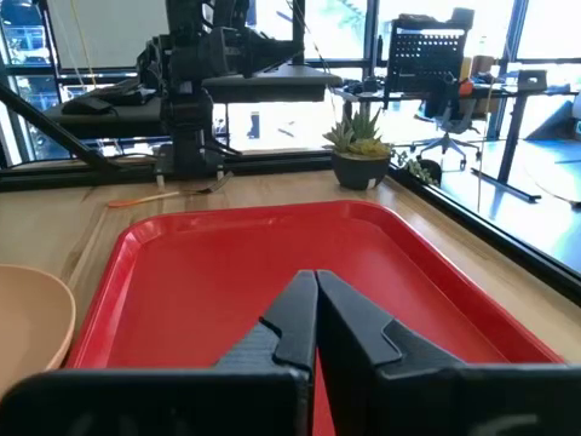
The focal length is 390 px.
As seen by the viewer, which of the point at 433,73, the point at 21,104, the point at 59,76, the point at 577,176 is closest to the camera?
the point at 21,104

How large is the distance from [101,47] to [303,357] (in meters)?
3.350

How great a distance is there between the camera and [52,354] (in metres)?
0.313

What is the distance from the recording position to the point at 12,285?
1.252 feet

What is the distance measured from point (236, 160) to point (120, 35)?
2647mm

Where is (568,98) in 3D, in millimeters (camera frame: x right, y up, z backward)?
(3096, 1330, -4419)

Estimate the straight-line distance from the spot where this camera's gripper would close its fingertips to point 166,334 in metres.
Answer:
0.271

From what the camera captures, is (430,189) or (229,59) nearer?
(229,59)

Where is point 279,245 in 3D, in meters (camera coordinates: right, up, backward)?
(-0.014, -0.034, -0.491)

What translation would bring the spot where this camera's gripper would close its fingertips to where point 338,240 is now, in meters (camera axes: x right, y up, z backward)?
(0.054, -0.010, -0.398)

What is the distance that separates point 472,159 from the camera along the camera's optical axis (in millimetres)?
3642

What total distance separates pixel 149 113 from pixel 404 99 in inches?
73.80

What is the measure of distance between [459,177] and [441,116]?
55.3 centimetres

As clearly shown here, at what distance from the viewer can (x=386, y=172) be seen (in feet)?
2.217

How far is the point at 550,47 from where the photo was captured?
415.5 centimetres

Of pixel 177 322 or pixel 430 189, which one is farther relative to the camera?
pixel 430 189

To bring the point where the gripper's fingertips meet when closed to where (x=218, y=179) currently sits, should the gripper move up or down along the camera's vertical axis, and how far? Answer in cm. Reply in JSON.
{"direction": "up", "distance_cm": 8.9}

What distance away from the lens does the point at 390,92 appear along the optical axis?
242.6 cm

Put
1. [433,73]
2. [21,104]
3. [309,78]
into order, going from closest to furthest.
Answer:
[21,104] → [309,78] → [433,73]

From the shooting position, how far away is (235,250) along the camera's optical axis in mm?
479

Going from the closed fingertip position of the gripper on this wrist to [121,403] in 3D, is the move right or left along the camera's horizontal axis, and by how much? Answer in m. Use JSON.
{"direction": "left", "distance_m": 0.023}

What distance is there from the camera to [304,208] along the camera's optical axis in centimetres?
55.5

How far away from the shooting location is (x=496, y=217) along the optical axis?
2700 millimetres

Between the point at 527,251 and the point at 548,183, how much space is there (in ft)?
11.027

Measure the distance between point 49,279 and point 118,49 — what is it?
2.995 metres

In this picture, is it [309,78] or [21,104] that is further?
[309,78]

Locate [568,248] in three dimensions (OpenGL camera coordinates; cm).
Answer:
(161.4, -17.9, -230.3)
